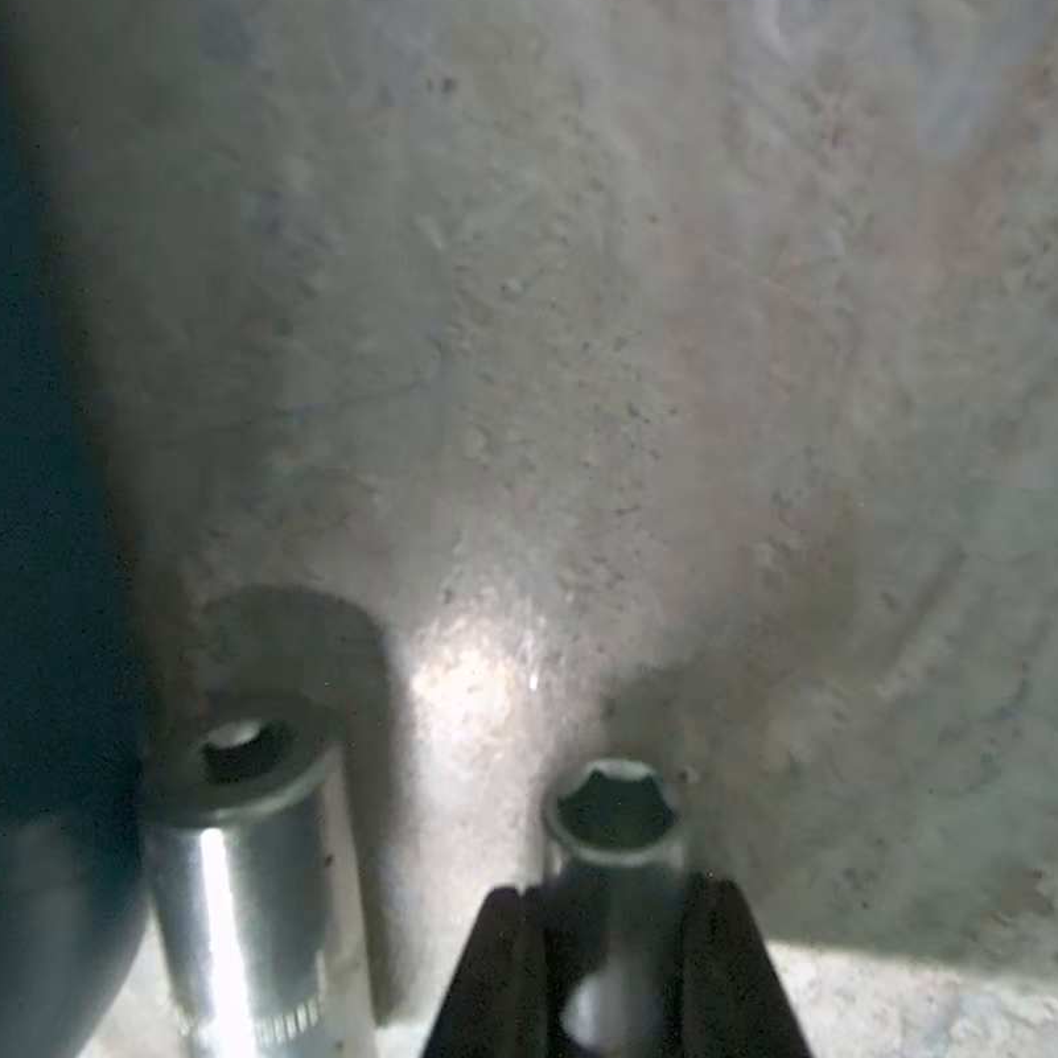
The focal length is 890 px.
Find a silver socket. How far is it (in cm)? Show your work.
Pixel: (248, 789)
Edge pixels: (167, 964), (363, 935)
Apparent size = √((363 − 167)² + (964 − 935)²) = 198 px
True size ≈ 1.9 cm
Distance from the camera = focal length × true size ÷ apparent size = 890 × 1.9 ÷ 198 = 8.5 cm
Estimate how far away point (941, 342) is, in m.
0.077
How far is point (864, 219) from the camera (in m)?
0.075
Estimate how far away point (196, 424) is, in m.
0.089
